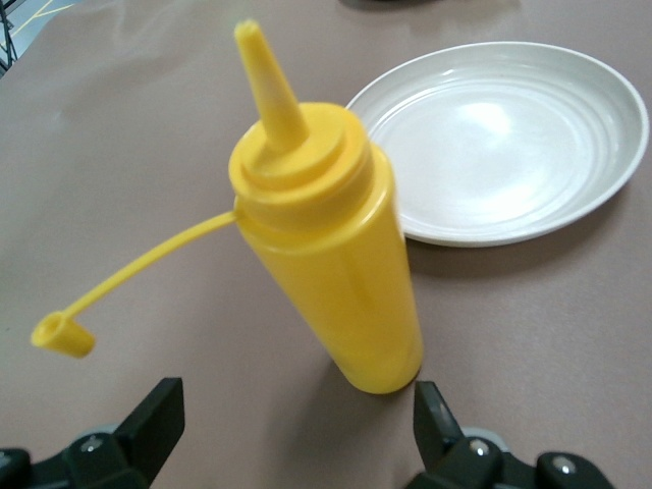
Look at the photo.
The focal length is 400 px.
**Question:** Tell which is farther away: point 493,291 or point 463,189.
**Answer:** point 463,189

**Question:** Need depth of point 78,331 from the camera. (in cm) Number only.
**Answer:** 10.0

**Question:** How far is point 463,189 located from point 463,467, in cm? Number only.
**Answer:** 19.8

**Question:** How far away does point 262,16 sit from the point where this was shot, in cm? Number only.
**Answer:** 52.8

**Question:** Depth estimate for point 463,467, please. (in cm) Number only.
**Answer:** 9.6

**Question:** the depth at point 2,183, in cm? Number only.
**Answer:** 45.5

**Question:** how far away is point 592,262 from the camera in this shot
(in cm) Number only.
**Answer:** 21.5

